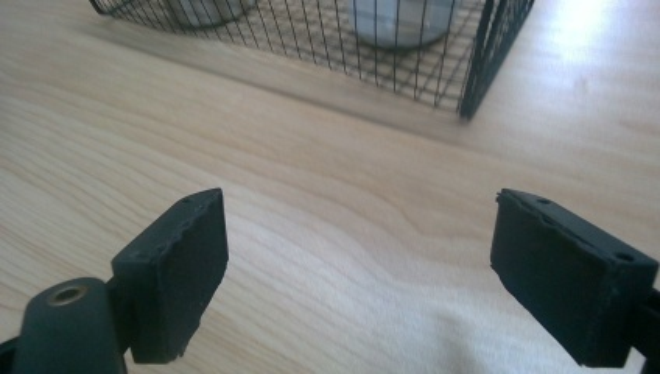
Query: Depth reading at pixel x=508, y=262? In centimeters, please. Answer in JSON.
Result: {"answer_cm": 9.2}
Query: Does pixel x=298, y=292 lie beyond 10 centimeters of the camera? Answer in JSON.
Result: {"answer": true}
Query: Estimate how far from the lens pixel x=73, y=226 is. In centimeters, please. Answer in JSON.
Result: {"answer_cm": 18.5}
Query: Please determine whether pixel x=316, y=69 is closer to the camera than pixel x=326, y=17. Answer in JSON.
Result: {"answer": true}
